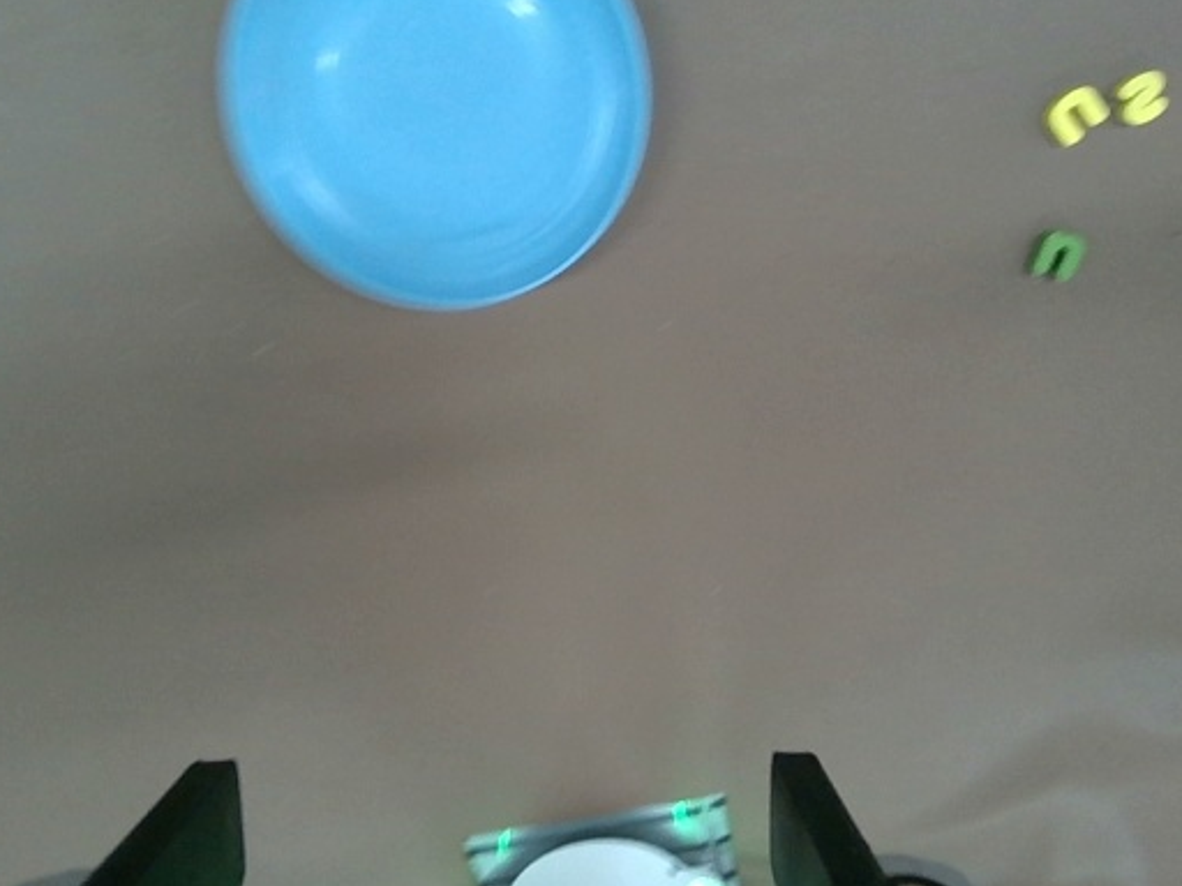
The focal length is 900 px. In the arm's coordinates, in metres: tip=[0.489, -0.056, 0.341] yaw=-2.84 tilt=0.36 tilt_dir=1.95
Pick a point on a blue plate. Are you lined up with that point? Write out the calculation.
Blue plate: at (435, 54)
Where the gripper would land: (526, 283)
Gap right in the picture ≈ -0.040 m
Gap up in the picture ≈ 0.110 m
Picture right, in the arm's axes = (cos(yaw), sin(yaw)) = (cos(-2.84), sin(-2.84)) = (-0.955, -0.297)
Picture up, in the arm's axes = (-sin(yaw), cos(yaw)) = (0.297, -0.955)
Move = gap right × picture right + gap up × picture up = -0.040 × (-0.955, -0.297) + 0.110 × (0.297, -0.955) = (0.071, -0.093) m
Goal = tip + move = (0.489, -0.056) + (0.071, -0.093) = (0.560, -0.149) m
Distance to move = √(0.071² + (-0.093)²) = 0.117 m
Lined up (within 0.02 m)? 0.117 ≥ 0.02, so no
